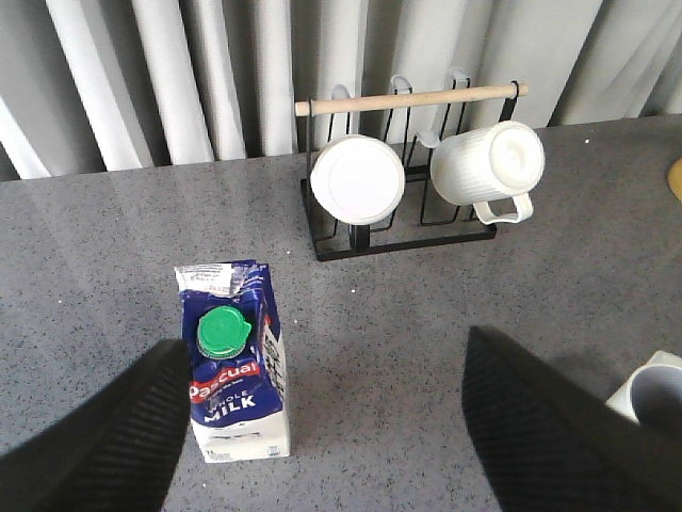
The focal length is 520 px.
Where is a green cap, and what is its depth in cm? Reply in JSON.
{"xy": [224, 331], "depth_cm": 33.9}
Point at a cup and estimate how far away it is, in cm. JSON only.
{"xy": [482, 165], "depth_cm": 52.7}
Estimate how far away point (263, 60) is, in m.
0.63
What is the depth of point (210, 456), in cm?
45.3
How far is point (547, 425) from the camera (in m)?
0.08
